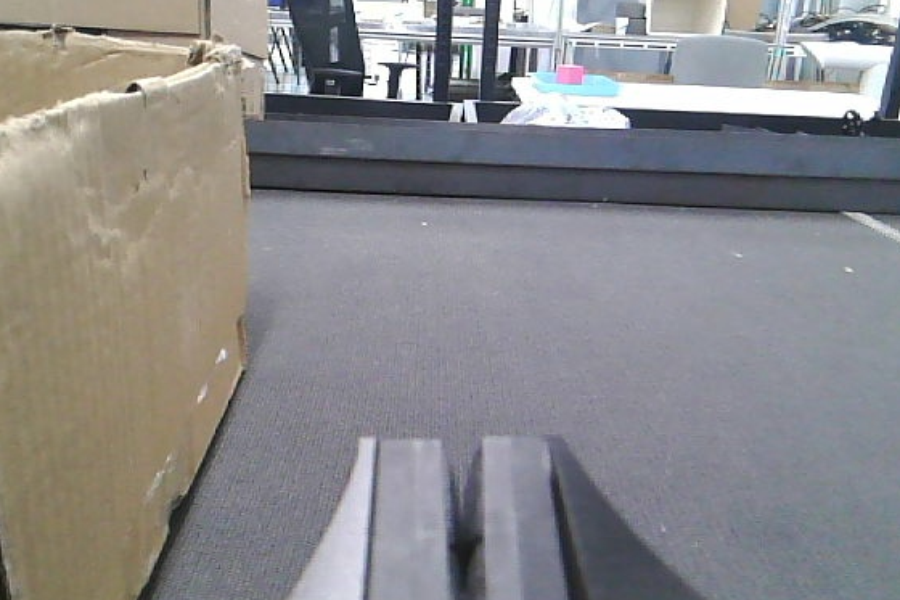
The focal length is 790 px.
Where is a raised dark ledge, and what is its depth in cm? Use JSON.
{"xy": [589, 161], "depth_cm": 89.6}
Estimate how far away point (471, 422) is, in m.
0.449
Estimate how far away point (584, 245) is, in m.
0.764
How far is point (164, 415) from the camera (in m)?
0.322
